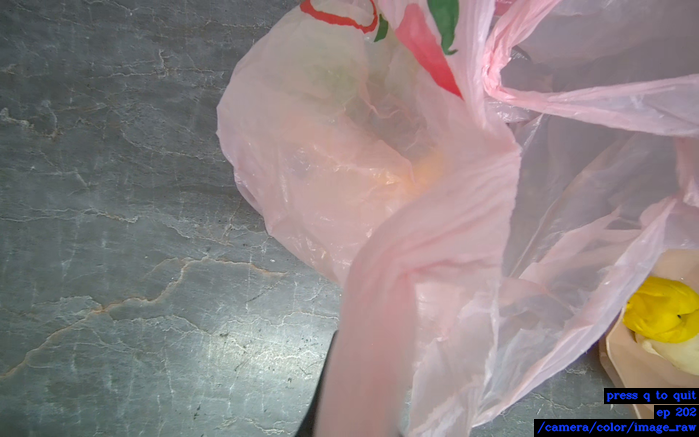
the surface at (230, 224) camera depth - 212 millimetres
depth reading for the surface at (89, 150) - 190 millimetres
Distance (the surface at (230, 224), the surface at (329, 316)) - 118 millimetres
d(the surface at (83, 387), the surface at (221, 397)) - 95 millimetres
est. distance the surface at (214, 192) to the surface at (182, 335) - 112 millimetres
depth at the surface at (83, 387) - 179 millimetres
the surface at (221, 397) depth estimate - 201 millimetres
